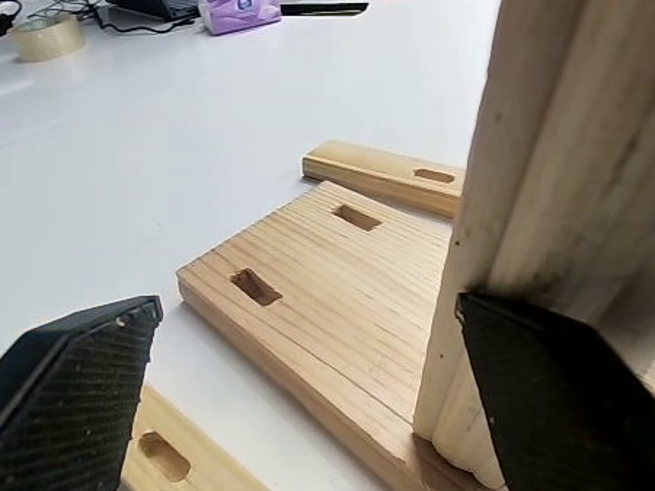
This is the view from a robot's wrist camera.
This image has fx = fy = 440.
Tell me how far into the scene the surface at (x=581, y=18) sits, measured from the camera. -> roughly 6.7 centimeters
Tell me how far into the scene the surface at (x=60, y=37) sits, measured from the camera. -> roughly 73.7 centimeters
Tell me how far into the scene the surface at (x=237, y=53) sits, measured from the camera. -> roughly 66.4 centimeters
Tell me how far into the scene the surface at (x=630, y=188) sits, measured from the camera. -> roughly 7.0 centimeters
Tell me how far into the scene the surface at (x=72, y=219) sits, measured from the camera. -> roughly 35.8 centimeters
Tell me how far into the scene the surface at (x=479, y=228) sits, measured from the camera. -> roughly 8.6 centimeters
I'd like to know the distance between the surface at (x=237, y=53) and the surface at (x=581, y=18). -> roughly 66.9 centimeters
